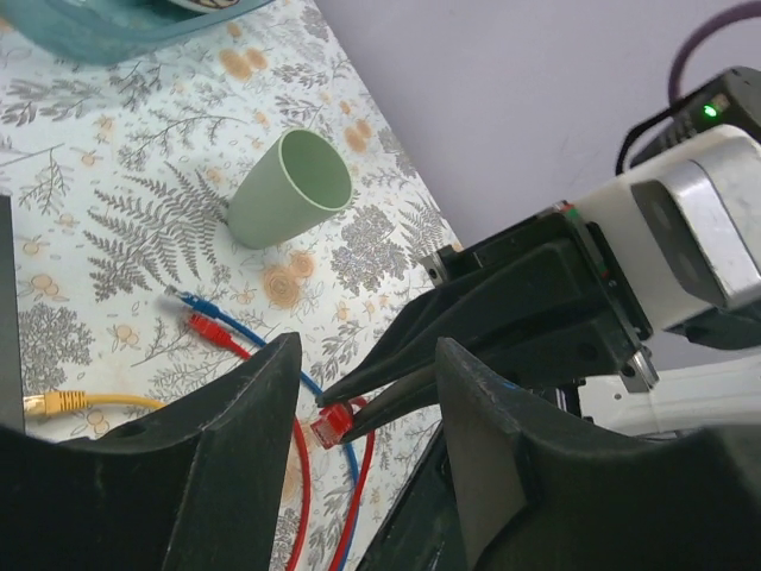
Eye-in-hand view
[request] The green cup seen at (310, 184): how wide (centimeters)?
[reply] 6.7
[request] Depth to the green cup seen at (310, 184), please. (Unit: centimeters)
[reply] 42.7
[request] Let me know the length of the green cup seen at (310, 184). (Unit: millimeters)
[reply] 117
